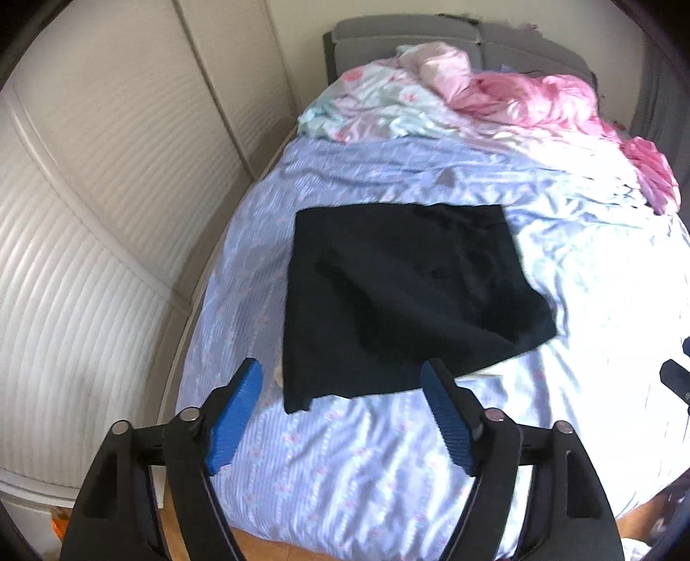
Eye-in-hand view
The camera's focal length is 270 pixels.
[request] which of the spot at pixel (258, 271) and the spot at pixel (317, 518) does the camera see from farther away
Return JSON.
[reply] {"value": "spot at pixel (258, 271)"}
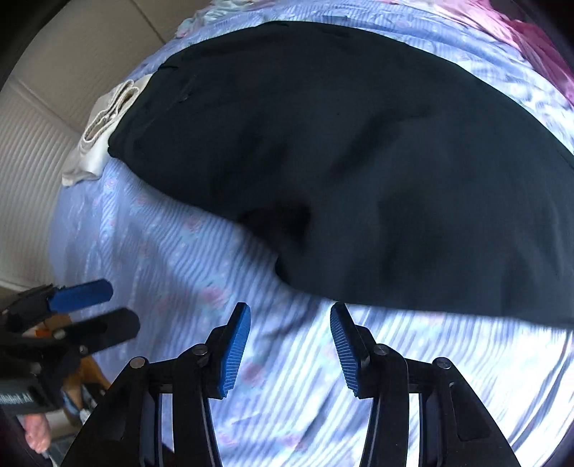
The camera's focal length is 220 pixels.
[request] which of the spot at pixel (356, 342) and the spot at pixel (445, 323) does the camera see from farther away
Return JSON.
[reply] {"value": "spot at pixel (445, 323)"}
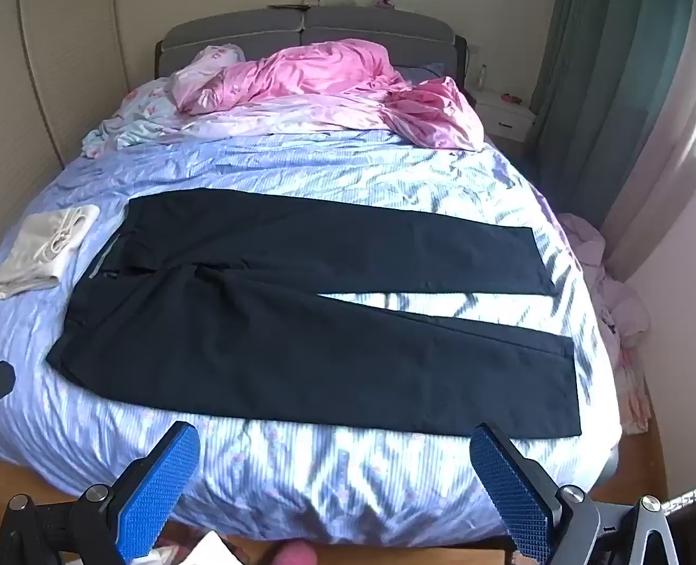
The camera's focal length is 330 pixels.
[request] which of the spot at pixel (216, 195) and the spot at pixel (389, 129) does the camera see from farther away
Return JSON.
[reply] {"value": "spot at pixel (389, 129)"}
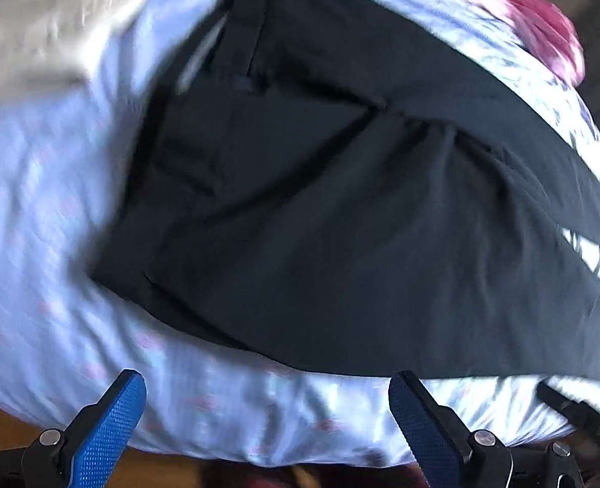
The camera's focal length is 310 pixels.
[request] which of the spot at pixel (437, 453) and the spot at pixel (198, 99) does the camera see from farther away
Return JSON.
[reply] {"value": "spot at pixel (198, 99)"}
